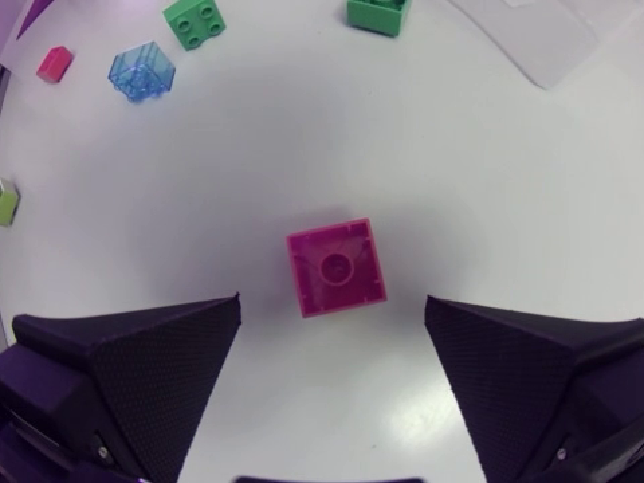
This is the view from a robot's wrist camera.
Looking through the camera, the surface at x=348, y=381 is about 127 mm away.
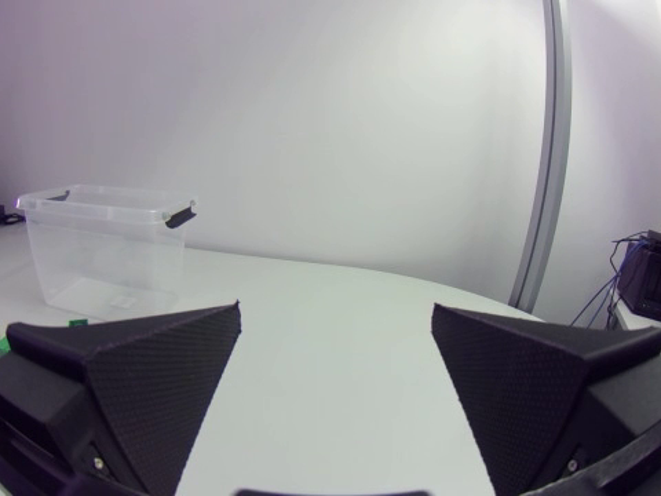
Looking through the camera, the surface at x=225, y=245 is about 797 mm away.
